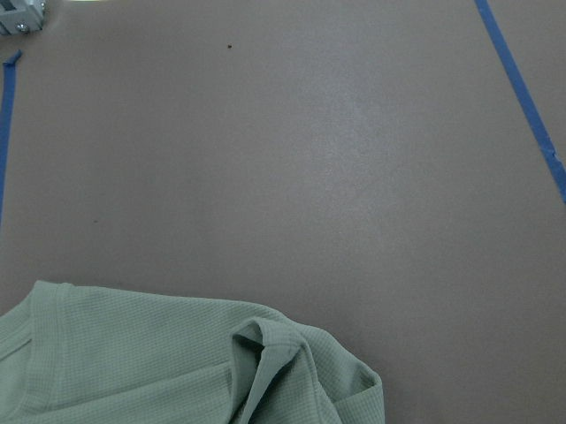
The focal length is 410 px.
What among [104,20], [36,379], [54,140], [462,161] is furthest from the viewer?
[104,20]

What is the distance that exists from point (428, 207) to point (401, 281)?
0.056 metres

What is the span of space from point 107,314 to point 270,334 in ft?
0.359

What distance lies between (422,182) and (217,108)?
16.3 centimetres

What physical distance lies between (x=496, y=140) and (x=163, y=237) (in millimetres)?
247

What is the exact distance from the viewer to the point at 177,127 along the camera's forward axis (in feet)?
1.030

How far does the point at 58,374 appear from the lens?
249 mm

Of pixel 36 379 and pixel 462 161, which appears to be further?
pixel 462 161

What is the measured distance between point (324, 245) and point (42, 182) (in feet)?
0.696

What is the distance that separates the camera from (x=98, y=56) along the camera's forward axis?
34.5 cm

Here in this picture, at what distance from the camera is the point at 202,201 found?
0.947 ft

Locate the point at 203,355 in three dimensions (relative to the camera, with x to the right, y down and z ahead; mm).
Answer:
(-49, 88, 249)

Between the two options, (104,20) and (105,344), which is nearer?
(105,344)

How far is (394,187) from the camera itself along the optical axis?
286mm

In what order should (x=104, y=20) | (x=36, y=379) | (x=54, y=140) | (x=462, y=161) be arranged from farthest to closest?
(x=104, y=20) > (x=54, y=140) > (x=462, y=161) > (x=36, y=379)

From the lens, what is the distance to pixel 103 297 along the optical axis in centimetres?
26.5

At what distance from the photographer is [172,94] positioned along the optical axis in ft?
1.071

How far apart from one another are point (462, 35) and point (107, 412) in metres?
0.372

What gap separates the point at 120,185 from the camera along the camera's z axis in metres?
0.297

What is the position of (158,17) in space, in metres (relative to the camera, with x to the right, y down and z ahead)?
(-0.110, -0.170, 0.358)

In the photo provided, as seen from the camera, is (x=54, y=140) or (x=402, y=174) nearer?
(x=402, y=174)

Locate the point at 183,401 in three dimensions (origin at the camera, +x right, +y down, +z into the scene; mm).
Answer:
(-59, 112, 239)

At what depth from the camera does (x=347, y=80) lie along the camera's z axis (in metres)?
0.322
